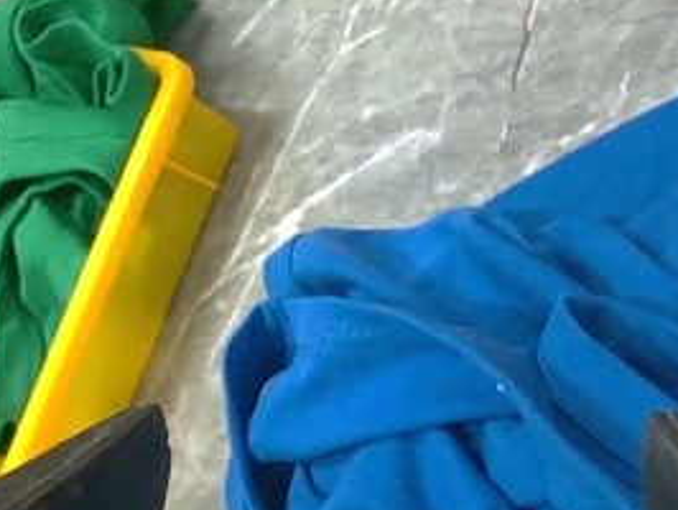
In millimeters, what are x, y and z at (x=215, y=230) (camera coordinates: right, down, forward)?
(-64, -12, 540)

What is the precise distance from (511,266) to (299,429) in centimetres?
10.2

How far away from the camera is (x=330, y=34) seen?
533mm

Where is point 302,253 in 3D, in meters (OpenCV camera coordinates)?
(-0.015, 0.000, 0.441)

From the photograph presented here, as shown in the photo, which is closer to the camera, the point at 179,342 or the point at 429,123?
the point at 429,123

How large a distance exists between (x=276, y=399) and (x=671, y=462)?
0.28m

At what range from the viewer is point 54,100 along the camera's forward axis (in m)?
0.56

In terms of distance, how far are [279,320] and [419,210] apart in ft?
0.28

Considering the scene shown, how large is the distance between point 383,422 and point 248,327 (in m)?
0.09

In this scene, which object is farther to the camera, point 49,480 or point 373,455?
point 373,455

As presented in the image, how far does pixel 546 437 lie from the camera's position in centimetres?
29.7

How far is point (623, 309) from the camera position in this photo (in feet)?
1.06

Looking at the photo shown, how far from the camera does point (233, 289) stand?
1.696 feet

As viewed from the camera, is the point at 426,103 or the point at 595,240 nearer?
the point at 595,240

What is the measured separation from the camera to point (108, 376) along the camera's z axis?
1.690 ft

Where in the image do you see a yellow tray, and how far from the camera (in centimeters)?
(149, 253), 51.6 centimeters

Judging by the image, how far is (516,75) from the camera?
1.465 feet

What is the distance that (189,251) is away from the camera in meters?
0.54
